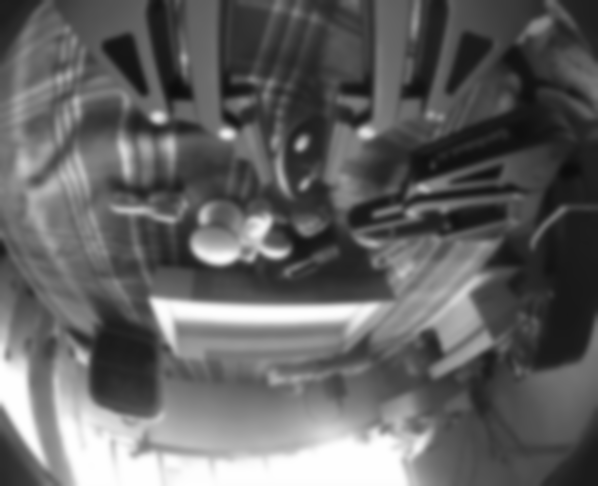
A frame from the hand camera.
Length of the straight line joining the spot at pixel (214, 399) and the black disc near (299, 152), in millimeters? 626
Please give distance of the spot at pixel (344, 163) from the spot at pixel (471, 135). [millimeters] 93
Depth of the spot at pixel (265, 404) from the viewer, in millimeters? 490
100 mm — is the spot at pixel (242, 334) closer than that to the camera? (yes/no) no
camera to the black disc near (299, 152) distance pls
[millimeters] 107
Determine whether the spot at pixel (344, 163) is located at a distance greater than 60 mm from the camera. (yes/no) yes
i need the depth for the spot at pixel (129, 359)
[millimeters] 209
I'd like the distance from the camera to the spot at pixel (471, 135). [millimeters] 62
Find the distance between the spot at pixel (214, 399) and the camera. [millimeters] 455
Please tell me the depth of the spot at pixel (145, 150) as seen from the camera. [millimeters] 111
